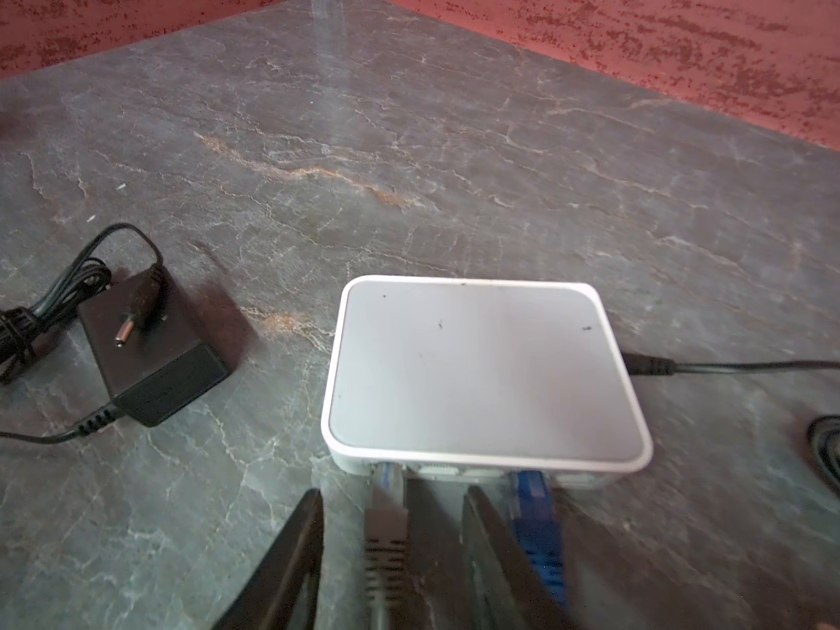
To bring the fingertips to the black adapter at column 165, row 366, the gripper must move 76 millimeters to the left, 15 millimeters up and 40 millimeters forward.
